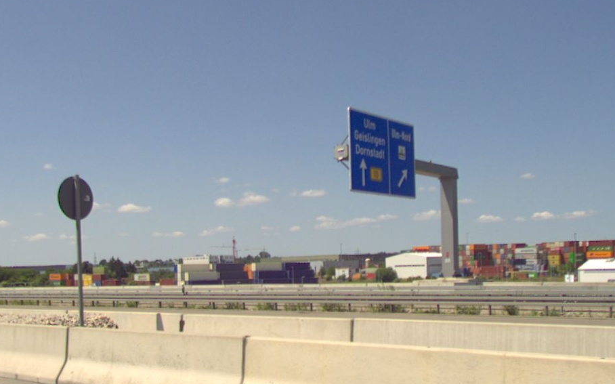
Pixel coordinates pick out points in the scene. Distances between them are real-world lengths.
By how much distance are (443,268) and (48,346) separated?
33.9m

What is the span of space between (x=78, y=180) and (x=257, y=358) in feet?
19.1

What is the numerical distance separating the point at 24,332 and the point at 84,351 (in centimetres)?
163

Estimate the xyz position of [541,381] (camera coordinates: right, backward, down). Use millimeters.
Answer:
(1923, -5633, 1520)

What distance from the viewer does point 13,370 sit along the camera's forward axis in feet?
33.0

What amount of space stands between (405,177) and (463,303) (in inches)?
501

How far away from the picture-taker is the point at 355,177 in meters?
33.3

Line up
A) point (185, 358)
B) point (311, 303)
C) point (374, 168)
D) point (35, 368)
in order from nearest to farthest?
point (185, 358)
point (35, 368)
point (311, 303)
point (374, 168)

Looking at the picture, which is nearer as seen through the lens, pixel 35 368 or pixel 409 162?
pixel 35 368

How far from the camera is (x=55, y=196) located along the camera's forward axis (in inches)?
442

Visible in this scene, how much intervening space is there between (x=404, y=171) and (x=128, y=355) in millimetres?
29273

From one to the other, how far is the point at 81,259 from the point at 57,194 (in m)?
1.16

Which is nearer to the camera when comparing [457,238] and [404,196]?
[404,196]

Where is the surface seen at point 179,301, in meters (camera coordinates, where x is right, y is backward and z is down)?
(-6.62, -34.17, 5.44)

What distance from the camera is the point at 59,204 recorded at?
11.3m

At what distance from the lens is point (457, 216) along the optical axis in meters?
41.8

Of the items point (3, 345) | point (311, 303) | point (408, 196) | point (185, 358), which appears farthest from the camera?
point (408, 196)

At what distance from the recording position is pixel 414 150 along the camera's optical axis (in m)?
37.9

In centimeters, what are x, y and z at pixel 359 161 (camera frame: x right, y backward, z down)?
(252, -3373, -141)

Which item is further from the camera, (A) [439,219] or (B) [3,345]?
(A) [439,219]

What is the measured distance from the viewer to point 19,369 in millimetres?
9972

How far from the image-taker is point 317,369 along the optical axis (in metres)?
6.87

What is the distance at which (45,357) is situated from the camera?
9794 mm
